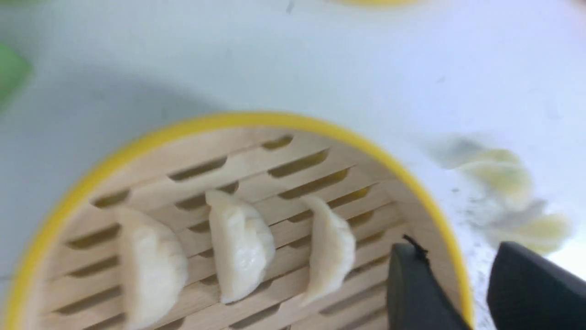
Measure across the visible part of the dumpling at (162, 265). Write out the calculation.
Real size ≈ 3.1 cm
Edge pixels: (121, 269), (187, 264)
Size in pixels = sqrt((187 - 121)^2 + (269 - 264)^2) = 66 px
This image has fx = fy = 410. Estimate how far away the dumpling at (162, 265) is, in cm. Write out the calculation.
Depth = focal length * real size / size in pixels = 410 * 3.1 / 66 = 19.3 cm
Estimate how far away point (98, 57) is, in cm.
23.7
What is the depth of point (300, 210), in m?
0.239
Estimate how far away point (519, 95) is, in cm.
32.3
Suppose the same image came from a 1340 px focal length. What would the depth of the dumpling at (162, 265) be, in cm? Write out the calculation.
Depth = focal length * real size / size in pixels = 1340 * 3.1 / 66 = 62.9 cm
